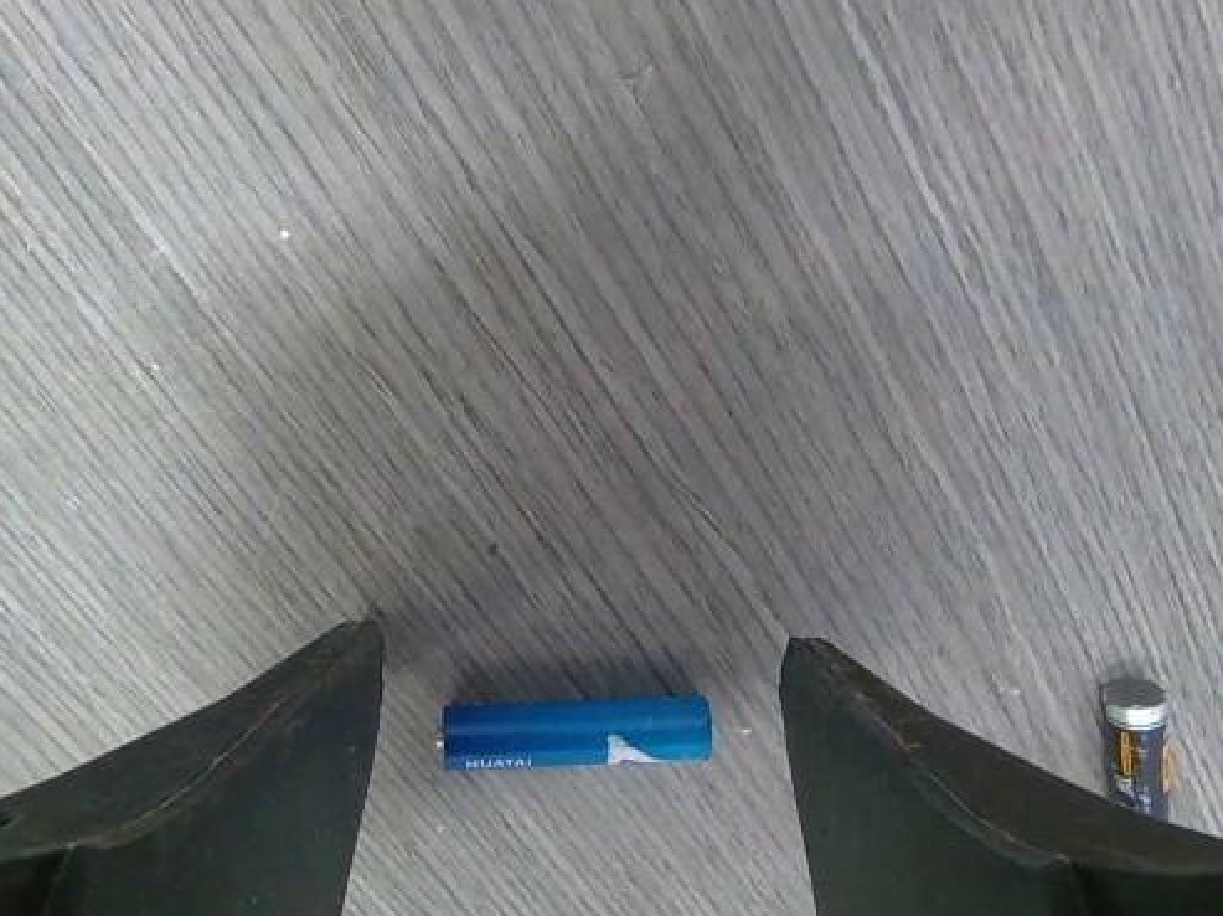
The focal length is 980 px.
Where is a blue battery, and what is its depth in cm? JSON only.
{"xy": [646, 728], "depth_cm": 15.2}
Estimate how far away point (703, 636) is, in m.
0.158
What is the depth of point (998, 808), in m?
0.079
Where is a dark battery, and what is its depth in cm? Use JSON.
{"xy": [1134, 706], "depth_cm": 16.5}
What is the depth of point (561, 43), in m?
0.126
